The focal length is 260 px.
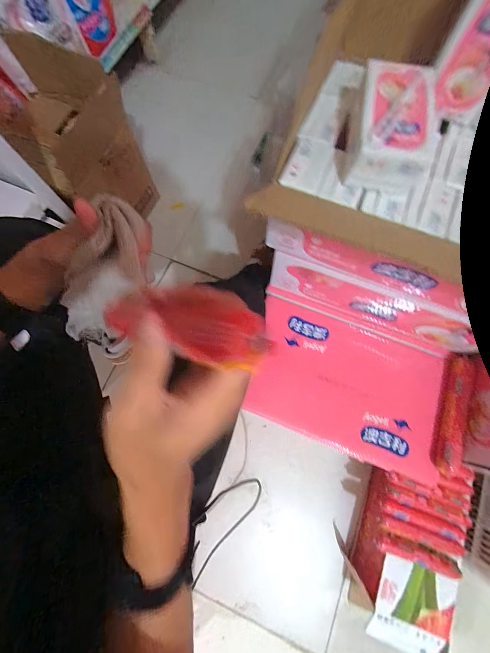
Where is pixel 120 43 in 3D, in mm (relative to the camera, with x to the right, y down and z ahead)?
(-415, -944, 879)

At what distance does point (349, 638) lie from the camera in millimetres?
613

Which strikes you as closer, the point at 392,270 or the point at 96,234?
the point at 96,234

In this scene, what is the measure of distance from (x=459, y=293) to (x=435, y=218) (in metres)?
0.105

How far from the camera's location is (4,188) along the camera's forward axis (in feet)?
2.165

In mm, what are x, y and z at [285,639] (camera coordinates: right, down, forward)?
(95, 742, 625)

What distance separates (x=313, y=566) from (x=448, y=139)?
0.894 m

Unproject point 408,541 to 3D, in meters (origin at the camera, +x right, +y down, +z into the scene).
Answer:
(0.346, 0.456, 0.558)

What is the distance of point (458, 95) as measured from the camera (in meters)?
0.268

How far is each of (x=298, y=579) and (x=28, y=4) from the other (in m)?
1.648

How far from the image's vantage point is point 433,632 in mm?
527

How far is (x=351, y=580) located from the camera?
2.111ft

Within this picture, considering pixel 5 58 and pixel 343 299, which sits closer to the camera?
pixel 343 299

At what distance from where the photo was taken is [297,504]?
0.702 metres

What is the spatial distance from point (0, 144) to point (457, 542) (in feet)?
3.900

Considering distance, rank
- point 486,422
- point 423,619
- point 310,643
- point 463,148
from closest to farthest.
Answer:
point 463,148
point 486,422
point 423,619
point 310,643

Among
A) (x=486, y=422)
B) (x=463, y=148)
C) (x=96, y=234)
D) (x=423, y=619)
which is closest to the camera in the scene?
(x=96, y=234)

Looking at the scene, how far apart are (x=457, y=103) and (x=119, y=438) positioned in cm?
43.2

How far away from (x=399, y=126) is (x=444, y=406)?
15.89 inches

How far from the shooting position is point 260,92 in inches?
41.58

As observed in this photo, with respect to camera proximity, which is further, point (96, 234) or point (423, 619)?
point (423, 619)

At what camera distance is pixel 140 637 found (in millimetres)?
186

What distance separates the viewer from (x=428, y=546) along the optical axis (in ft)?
1.810
